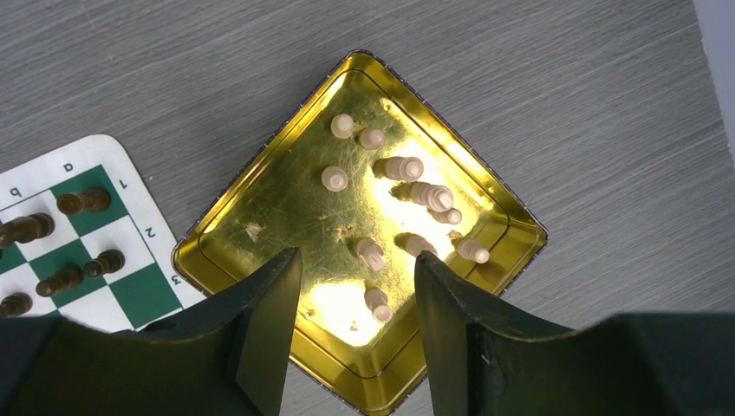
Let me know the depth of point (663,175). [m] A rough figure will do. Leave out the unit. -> 0.30
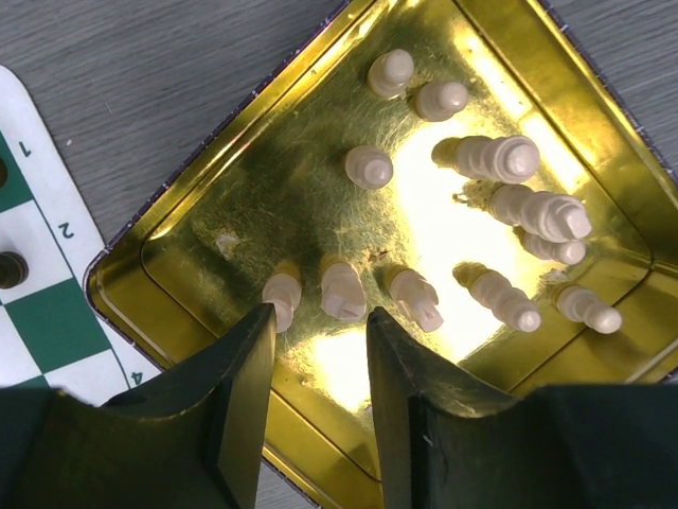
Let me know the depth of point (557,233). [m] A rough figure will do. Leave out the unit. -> 0.15
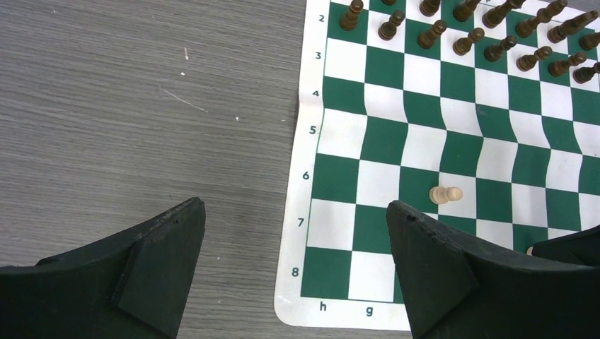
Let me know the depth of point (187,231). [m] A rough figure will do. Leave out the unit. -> 0.13
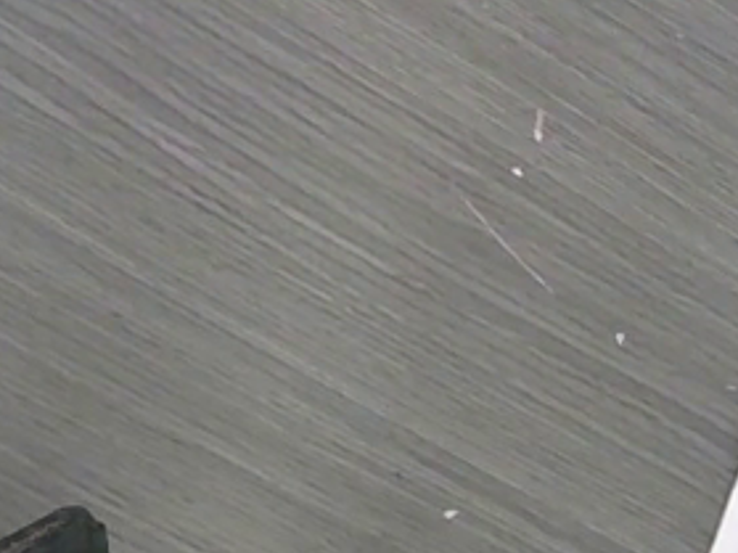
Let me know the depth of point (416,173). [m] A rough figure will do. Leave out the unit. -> 0.32
